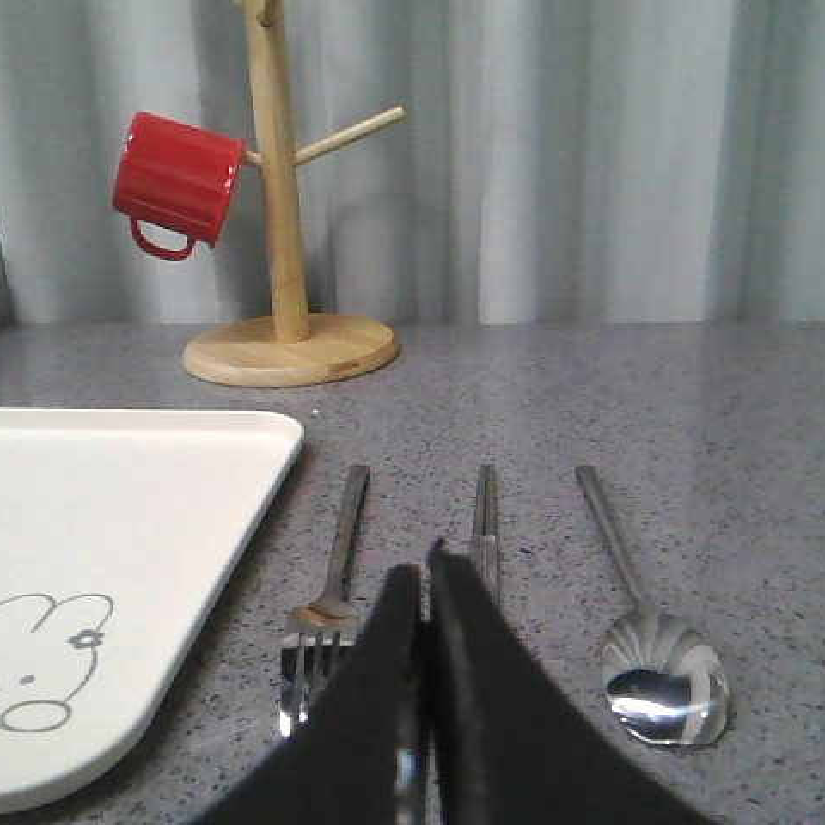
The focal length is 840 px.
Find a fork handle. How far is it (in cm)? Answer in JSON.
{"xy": [339, 574], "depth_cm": 32.4}
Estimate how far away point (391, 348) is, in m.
0.584
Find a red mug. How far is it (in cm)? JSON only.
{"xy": [177, 167], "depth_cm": 51.2}
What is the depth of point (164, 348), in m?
0.621
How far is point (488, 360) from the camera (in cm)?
58.1
